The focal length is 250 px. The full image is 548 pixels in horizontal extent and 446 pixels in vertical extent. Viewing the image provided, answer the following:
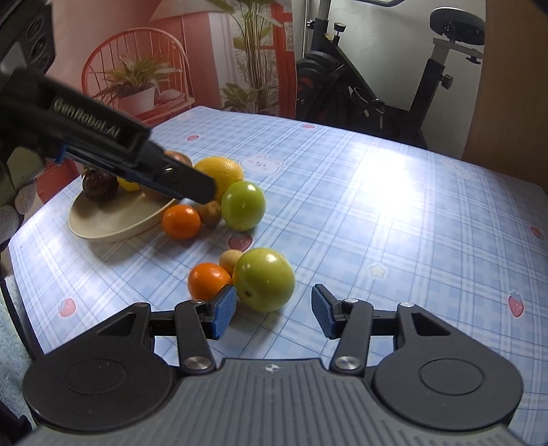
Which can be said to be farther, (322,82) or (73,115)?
(322,82)

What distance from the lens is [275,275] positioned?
0.583 ft

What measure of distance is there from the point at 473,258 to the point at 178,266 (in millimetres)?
316

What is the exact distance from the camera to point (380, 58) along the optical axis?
1.005m

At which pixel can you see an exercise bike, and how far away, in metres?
(425, 94), 0.697 metres

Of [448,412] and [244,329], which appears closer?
[448,412]

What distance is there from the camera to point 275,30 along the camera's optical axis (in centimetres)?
86.5

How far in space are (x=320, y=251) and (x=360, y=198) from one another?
0.103 meters

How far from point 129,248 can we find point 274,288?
19.0 centimetres

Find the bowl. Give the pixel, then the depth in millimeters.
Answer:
[113,220], 299 millimeters

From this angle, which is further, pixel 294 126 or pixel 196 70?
pixel 196 70

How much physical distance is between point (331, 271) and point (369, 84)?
50.63 inches

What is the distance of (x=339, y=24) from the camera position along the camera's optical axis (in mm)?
814

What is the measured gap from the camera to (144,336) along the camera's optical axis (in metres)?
0.067

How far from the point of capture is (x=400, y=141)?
0.893m

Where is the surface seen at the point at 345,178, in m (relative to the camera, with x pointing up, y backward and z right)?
(0.066, -0.335, 0.098)

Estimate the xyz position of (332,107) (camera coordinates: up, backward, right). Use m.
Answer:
(0.569, -1.101, 0.279)

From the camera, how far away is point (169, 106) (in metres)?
0.849

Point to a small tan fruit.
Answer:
(230, 261)

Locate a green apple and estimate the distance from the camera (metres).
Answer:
[264, 279], 0.177 metres

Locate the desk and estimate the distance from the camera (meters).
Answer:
(394,213), 0.278 meters

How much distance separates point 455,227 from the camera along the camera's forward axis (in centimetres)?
25.2
